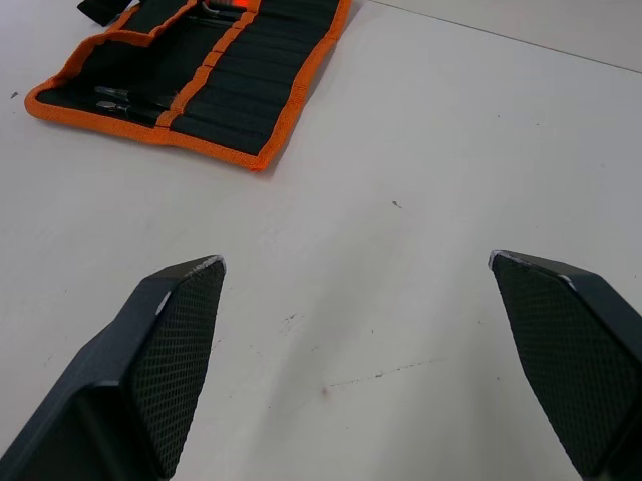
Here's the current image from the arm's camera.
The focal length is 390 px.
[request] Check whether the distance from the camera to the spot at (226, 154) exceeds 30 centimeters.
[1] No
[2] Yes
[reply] 1
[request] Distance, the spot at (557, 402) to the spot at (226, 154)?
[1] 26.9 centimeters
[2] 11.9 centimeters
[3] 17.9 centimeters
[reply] 3
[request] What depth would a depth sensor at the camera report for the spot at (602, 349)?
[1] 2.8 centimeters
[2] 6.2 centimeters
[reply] 2
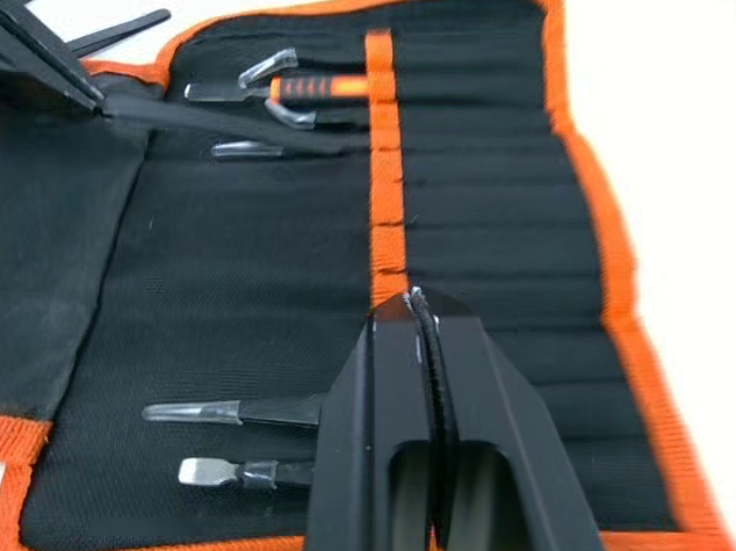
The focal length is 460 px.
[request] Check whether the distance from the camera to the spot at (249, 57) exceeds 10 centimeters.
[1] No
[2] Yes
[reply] 2
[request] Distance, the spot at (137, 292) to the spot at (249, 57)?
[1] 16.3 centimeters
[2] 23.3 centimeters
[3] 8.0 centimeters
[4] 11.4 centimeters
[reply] 4
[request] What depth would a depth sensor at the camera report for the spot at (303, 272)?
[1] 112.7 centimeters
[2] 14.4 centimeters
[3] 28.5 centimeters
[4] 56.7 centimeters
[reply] 2
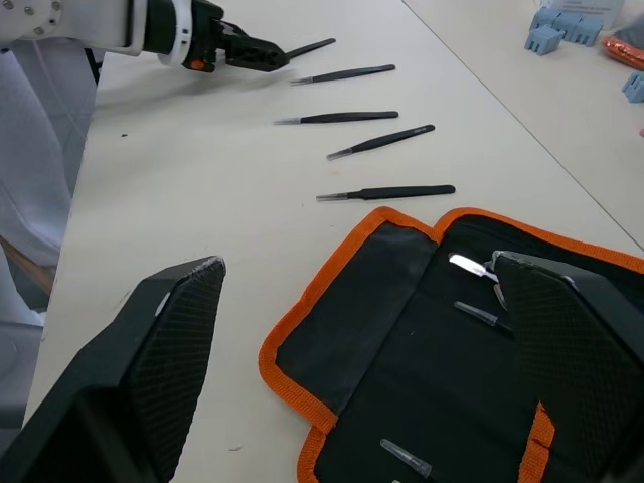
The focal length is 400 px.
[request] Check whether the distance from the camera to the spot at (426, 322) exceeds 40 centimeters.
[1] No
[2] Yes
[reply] 1
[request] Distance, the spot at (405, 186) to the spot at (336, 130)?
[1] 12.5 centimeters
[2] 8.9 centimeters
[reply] 2
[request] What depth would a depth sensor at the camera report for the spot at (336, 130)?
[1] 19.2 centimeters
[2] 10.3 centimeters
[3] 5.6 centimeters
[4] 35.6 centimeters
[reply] 4
